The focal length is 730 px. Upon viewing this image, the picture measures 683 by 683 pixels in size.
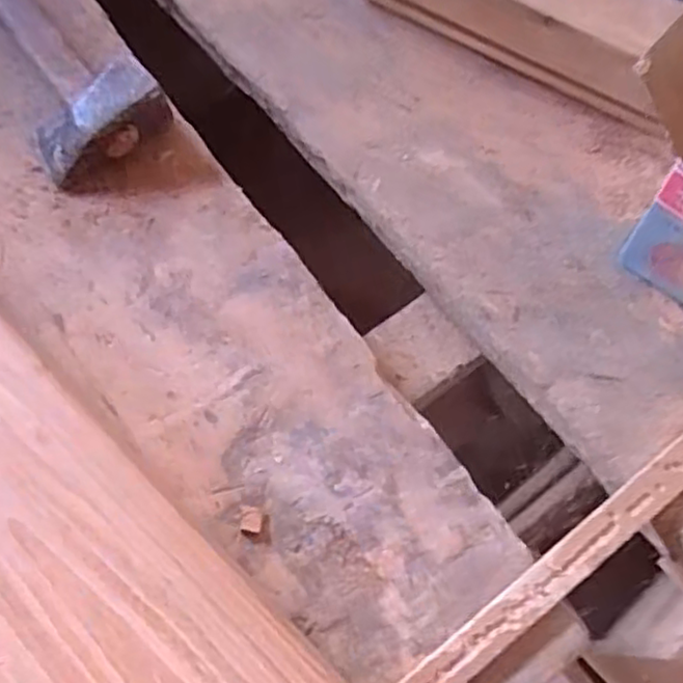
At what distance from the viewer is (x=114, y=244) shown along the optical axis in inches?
20.10

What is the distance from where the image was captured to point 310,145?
0.55 meters

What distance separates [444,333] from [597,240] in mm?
123

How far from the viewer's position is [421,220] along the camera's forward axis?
0.52m

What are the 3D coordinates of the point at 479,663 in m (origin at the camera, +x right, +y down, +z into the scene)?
(0.076, 0.178, 0.396)

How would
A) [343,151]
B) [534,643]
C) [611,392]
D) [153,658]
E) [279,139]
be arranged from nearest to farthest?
[153,658], [534,643], [611,392], [343,151], [279,139]

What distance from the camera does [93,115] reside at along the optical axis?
51.5 cm

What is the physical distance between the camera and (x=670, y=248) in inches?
17.99

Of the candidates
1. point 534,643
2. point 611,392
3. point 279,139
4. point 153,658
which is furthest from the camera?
point 279,139

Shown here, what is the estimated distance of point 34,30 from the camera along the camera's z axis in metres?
0.59

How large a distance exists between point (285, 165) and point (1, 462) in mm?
704

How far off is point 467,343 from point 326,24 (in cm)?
28.0

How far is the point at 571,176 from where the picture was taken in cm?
52.7

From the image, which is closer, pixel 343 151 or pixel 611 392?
pixel 611 392

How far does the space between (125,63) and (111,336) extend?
0.19 meters

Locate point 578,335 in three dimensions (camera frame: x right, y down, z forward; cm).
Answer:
(15.6, -0.3, 48.2)

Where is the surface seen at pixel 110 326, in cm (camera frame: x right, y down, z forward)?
(-15.1, -0.9, 48.2)

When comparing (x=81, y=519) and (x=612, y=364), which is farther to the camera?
(x=612, y=364)

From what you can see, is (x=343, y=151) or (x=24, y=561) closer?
(x=24, y=561)

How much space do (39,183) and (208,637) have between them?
0.35m

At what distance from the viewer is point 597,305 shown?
49.2 centimetres

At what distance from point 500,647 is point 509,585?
0.03 meters

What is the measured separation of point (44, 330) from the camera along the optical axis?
47.8 cm
